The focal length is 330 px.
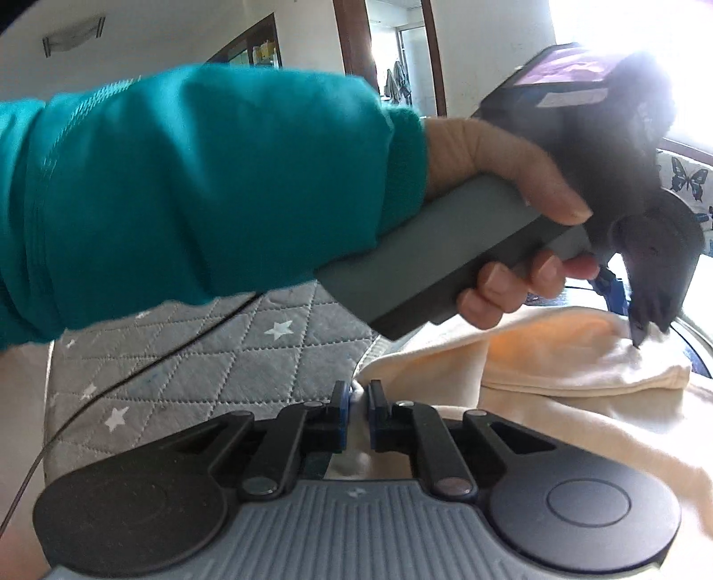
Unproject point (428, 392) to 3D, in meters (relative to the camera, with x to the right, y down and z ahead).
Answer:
(0.034, 0.039, 0.155)

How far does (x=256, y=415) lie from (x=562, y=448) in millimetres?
177

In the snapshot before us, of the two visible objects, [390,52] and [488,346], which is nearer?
[488,346]

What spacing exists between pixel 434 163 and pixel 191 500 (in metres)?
0.128

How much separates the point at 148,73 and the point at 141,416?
4739mm

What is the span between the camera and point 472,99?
65.38 inches

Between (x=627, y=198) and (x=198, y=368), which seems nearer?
(x=627, y=198)

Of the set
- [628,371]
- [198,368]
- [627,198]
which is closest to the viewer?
[627,198]

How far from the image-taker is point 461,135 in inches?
4.37

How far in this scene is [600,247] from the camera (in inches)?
4.76

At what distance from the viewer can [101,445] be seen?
0.569 feet

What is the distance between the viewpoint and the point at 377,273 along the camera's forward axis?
0.383 feet

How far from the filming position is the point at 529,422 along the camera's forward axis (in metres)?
0.160

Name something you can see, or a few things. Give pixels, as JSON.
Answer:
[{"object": "teal sleeve", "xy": [200, 188]}]

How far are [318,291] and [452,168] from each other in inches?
8.46

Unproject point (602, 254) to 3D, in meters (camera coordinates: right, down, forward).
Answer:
(0.118, -0.027, 0.125)

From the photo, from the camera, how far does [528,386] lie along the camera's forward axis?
0.177 metres

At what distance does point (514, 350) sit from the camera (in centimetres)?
19.8
